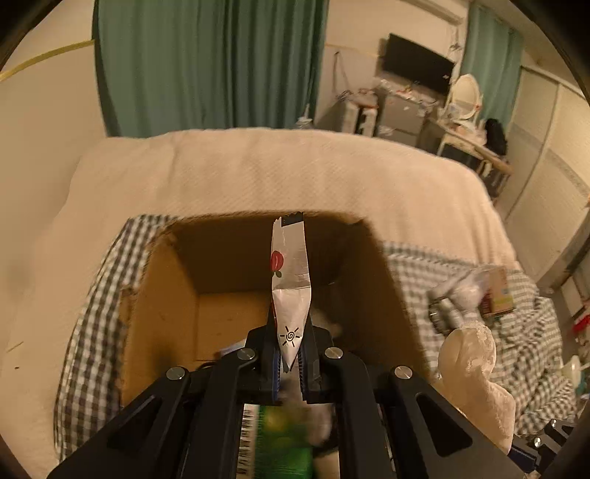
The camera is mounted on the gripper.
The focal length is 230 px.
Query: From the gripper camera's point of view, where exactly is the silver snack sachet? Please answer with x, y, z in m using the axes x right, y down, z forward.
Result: (0.001, 0.011, 0.085)
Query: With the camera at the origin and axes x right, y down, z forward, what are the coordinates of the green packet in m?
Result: (-0.002, 0.157, 0.138)
